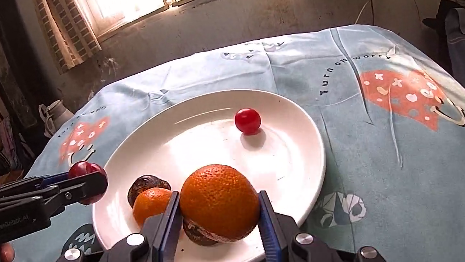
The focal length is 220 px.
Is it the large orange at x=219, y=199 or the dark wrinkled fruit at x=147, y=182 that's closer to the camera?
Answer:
Should be the large orange.
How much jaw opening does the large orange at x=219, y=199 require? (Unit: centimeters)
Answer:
I'd say 4.1 centimeters.
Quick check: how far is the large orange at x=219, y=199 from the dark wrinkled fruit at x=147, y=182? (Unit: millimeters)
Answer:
139 millimeters
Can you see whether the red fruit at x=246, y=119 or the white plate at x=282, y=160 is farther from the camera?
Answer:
Looks like the red fruit.
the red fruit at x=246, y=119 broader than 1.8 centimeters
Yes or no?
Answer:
yes
